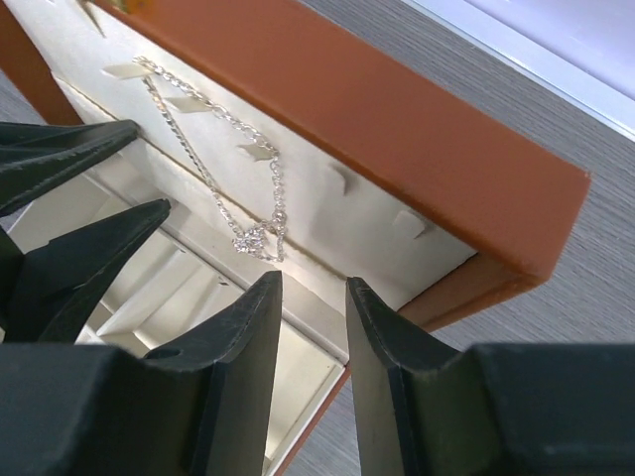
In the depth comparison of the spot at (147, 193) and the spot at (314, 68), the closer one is the spot at (314, 68).
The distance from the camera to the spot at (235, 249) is 9.2 in.
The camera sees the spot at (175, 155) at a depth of 7.3 in.
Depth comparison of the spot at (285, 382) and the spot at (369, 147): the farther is the spot at (285, 382).
